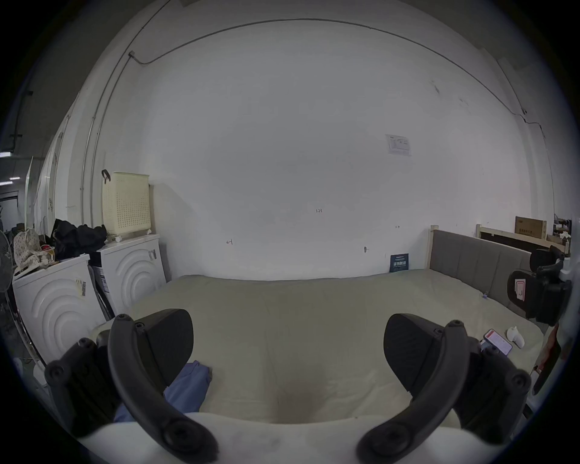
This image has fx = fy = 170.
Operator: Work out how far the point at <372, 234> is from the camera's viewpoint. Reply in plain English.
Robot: The camera is separated from the point at <372, 234> by 114.9 cm.
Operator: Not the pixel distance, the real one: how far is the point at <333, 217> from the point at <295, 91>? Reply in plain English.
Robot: The vector from the point at <333, 217> to the point at <295, 91> has a length of 101.0 cm.
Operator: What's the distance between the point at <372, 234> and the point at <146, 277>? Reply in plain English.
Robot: The point at <146, 277> lies at a distance from the point at <372, 234> of about 166.5 cm.
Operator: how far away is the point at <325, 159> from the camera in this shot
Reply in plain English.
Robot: The distance between the camera and the point at <325, 159> comes out to 109.1 cm.
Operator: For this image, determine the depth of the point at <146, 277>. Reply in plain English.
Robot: Seen from the camera, the point at <146, 277> lies at a depth of 90.5 cm.
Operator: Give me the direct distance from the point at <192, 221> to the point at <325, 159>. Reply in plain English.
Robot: Measured in 3D, the distance from the point at <192, 221> to the point at <325, 159> is 107.6 cm.
